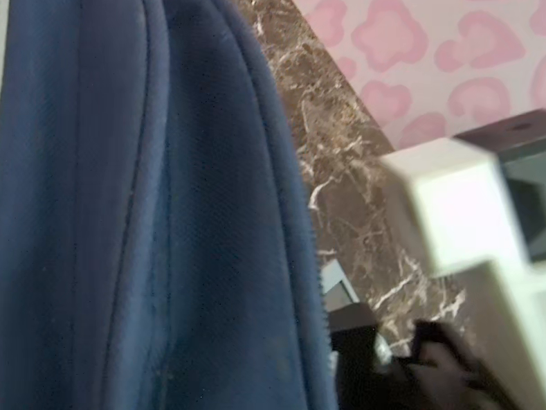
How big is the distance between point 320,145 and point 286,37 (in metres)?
0.144

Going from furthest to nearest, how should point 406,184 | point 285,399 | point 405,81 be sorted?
point 405,81, point 406,184, point 285,399

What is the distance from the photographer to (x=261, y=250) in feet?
0.327

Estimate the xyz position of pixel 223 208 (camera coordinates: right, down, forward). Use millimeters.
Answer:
(-11, 1, 104)

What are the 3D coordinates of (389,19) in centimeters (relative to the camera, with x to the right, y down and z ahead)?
(13.9, -22.7, 68.3)

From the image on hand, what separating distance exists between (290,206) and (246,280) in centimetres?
1.7

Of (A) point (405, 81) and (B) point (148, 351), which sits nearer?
(B) point (148, 351)

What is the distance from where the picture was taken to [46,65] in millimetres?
111

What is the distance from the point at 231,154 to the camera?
10.7 centimetres

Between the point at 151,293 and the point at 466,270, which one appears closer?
the point at 151,293

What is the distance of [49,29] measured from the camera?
113mm

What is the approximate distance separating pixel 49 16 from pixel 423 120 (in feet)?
2.137

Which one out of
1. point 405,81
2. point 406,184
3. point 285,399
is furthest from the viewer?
point 405,81

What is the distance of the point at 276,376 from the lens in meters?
0.092

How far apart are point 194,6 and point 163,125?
33mm

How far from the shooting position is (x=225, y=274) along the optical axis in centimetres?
10.0

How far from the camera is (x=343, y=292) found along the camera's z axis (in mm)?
468

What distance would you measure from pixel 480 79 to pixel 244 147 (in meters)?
0.626

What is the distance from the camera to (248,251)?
0.100 metres

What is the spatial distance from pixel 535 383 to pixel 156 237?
119 millimetres

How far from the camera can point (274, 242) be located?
0.100m

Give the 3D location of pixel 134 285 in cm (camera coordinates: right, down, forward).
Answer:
(-2.7, 1.5, 8.9)
